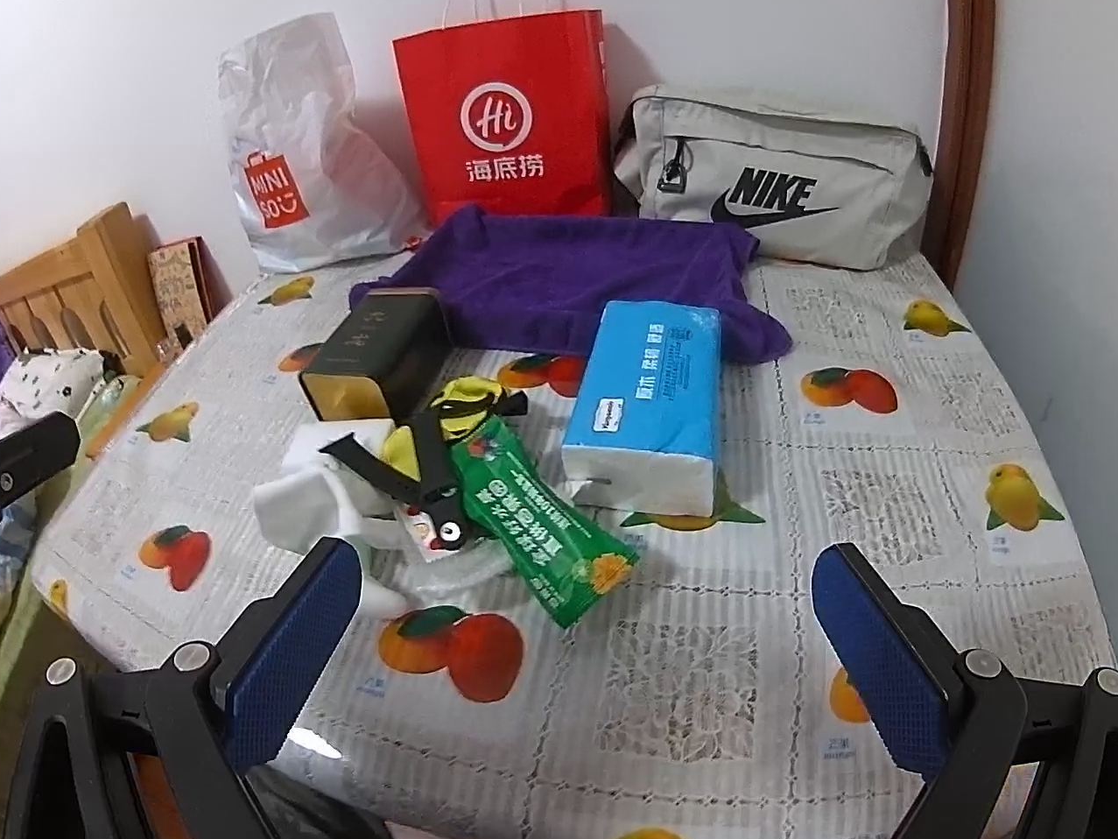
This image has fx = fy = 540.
Compared with panning left, does panning the camera right carry less or more chance of the dark tin box seen at x=373, y=356 blocking the middle of the view?
=> less
If this photo were flipped horizontally, which side would the white cloth seen at x=312, y=496 be on, left or right?
=> right
Which vertical edge of the frame is the closest one to the dark tin box seen at x=373, y=356, right or left?
=> left
